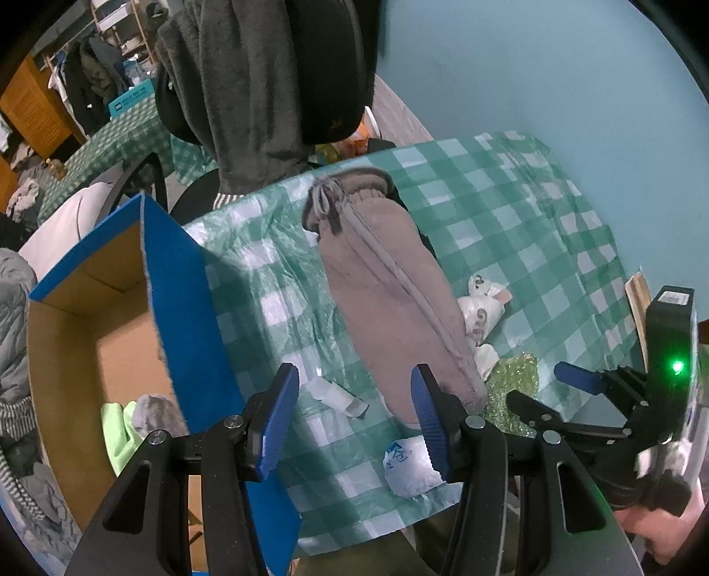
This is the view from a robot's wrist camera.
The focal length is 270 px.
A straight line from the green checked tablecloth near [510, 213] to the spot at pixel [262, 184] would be 474 mm long.
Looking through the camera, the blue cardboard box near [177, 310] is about 163 mm away.
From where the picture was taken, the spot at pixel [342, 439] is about 215 mm away.
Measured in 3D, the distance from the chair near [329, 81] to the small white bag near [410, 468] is 544 mm.
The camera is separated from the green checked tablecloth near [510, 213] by 281 mm.
